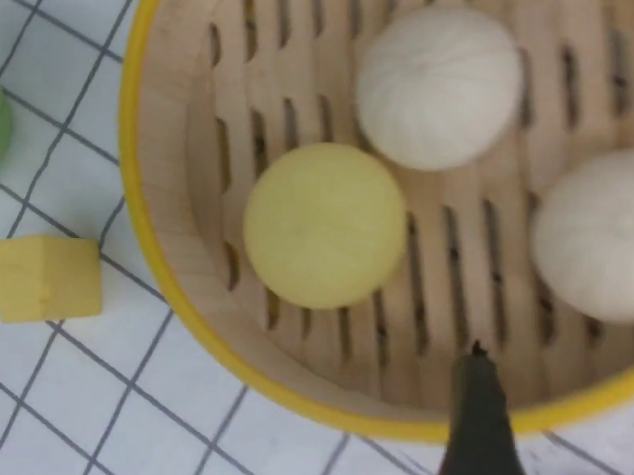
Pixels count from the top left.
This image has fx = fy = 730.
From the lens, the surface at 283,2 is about 0.289 metres away.
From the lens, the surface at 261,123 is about 0.291 metres away.
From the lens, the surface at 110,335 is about 0.347 metres away.
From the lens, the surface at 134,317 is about 0.342 metres away.
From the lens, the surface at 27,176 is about 0.374 metres away.
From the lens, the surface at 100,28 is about 0.365 metres away.
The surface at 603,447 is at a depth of 0.257 metres.
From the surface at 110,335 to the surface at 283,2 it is 0.171 metres.
